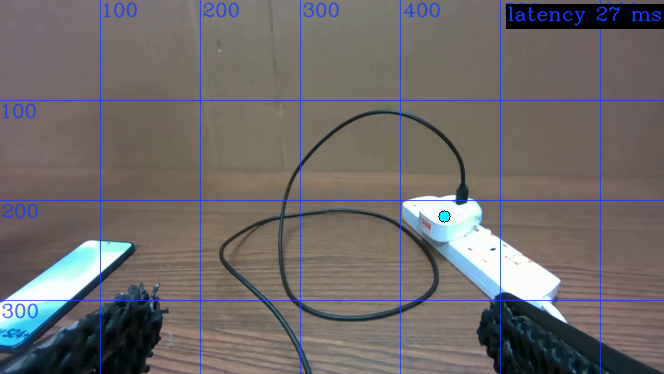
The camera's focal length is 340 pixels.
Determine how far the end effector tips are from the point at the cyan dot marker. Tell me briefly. Roughly 31.6 centimetres.
